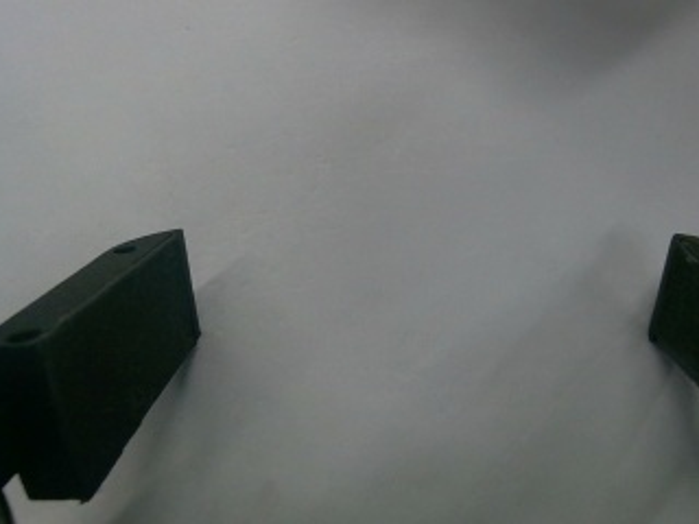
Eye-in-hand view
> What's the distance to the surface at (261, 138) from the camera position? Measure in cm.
Its depth is about 11.9 cm.
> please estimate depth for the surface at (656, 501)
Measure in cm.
Maybe 8.1 cm.
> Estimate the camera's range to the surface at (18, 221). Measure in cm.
Maybe 11.2 cm.
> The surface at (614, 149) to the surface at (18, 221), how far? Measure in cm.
It's about 14.2 cm.
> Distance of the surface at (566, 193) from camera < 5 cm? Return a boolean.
false
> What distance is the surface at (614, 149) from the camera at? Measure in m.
0.114 m, roughly.
